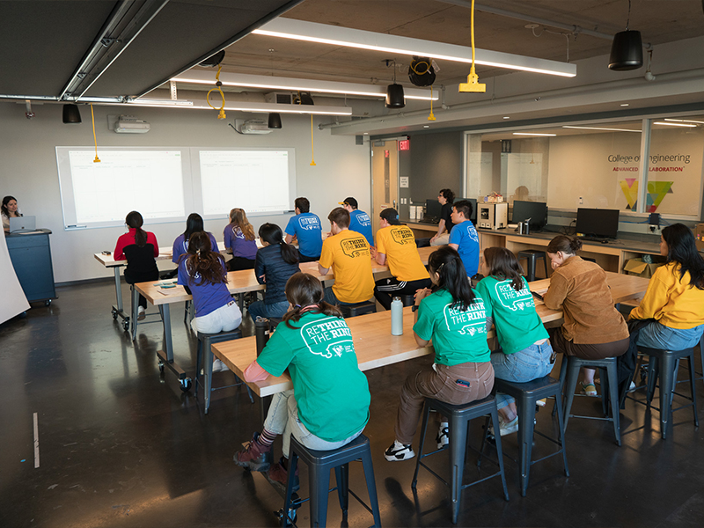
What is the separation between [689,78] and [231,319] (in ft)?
15.8

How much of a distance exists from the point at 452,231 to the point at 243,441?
109 inches

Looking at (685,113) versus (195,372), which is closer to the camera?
(195,372)

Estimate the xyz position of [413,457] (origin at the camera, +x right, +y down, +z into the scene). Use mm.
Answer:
(371, 1172, 3003)

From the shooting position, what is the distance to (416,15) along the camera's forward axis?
4478 millimetres

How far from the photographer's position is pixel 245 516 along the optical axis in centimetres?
252

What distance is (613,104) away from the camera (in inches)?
223

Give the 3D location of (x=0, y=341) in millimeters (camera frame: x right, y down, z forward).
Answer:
(-3784, 829, 5384)

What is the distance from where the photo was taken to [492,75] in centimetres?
709

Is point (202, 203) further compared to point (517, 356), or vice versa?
point (202, 203)

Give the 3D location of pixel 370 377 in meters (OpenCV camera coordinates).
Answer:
(0.15, 0.97, 4.22)

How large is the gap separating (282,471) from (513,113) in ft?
18.2

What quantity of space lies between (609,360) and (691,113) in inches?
165

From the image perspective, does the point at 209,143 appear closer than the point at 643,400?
No

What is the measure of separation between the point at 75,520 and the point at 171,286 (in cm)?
211

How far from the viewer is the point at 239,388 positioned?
403 cm

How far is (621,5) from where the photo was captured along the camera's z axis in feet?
13.7

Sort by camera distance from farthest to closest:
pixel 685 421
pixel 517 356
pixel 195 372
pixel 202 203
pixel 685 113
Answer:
1. pixel 202 203
2. pixel 685 113
3. pixel 195 372
4. pixel 685 421
5. pixel 517 356

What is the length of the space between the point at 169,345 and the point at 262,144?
5999 millimetres

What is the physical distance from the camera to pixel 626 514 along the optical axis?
247 centimetres

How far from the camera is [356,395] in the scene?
2.21 metres

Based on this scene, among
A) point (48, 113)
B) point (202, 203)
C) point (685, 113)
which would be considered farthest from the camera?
point (202, 203)

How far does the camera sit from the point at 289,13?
15.2 ft
